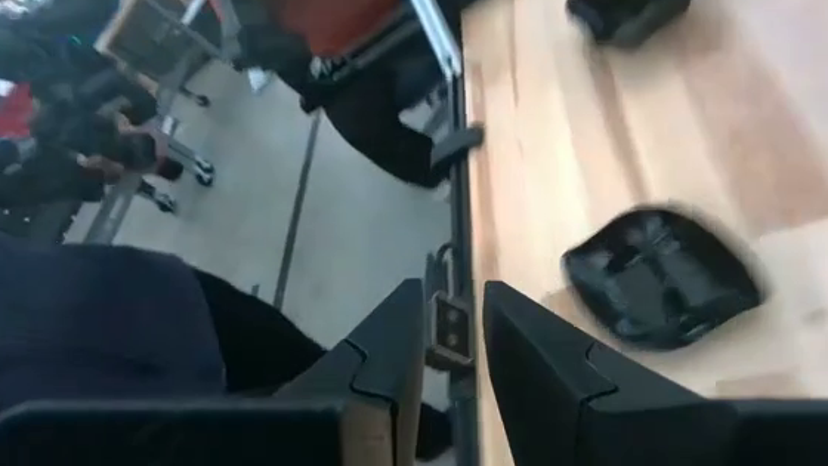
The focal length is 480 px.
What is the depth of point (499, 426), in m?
0.339
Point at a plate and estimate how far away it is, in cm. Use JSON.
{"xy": [660, 277], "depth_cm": 28.3}
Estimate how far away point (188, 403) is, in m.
0.035
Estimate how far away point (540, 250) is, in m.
0.387
